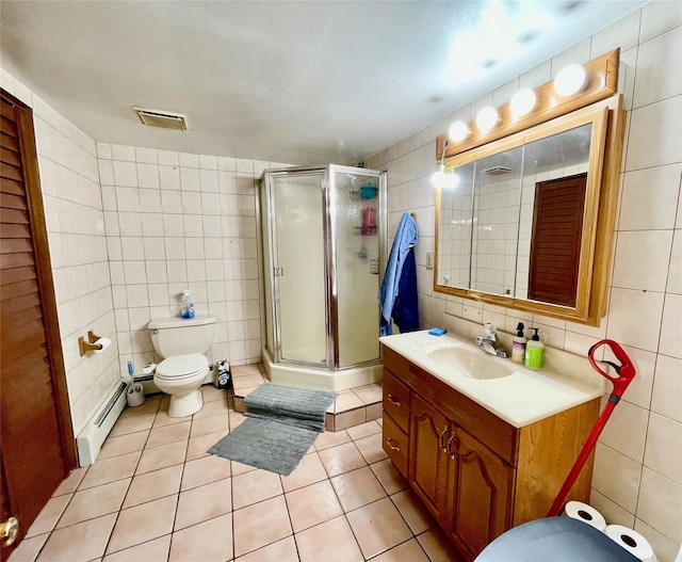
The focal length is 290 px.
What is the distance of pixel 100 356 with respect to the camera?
2.13m

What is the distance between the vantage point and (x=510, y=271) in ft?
4.71

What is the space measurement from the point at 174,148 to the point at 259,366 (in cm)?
205

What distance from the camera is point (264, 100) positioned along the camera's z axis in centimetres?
160

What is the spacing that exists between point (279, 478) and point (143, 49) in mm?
2189

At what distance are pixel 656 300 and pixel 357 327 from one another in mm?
1830

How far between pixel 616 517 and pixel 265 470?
1649 millimetres

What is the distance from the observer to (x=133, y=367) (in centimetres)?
255

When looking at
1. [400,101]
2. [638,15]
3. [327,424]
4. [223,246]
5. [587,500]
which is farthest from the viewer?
[223,246]

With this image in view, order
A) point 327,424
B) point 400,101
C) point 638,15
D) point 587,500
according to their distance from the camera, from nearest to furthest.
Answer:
point 638,15 < point 587,500 < point 400,101 < point 327,424

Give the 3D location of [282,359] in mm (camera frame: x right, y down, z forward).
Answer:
(-510, 692, 2557)

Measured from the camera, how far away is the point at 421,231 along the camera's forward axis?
2049mm

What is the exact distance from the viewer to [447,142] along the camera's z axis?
5.60ft

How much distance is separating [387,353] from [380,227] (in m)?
1.17

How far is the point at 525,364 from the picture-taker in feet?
4.42

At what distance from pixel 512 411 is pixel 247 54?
171 cm

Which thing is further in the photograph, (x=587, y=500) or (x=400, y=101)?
(x=400, y=101)

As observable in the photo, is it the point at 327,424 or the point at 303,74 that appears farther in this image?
the point at 327,424

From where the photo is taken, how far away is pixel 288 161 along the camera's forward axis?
2752 millimetres

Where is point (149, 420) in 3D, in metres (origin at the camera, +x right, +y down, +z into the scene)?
(-1.48, 1.08, 2.25)

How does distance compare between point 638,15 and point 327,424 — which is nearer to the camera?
point 638,15

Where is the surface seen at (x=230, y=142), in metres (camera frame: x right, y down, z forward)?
(-0.84, -1.06, 2.22)

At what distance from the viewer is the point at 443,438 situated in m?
1.25
